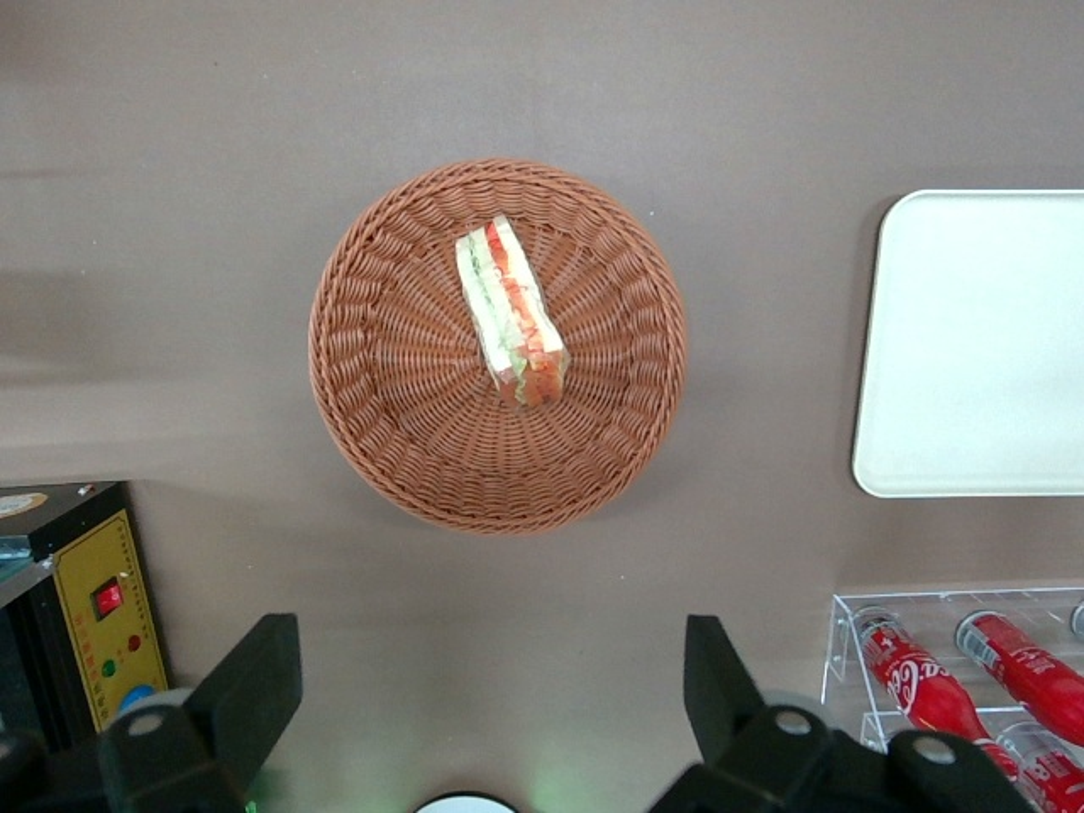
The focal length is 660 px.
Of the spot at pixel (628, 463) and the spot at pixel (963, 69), the spot at pixel (628, 463) is higher.
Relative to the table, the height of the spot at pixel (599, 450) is 2.4 centimeters.
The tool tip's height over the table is 41.9 centimeters.
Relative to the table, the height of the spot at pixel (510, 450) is 1.6 centimeters.
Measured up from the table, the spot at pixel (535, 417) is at 1.6 centimeters.
